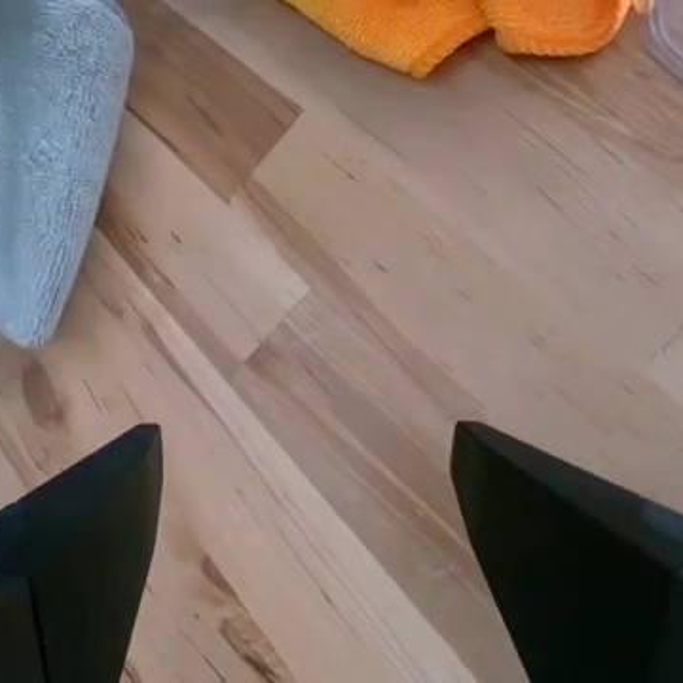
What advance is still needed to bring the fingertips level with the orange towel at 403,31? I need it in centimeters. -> 12.8
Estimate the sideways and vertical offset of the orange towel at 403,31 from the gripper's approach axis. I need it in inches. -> right 1.5, then up 3.2
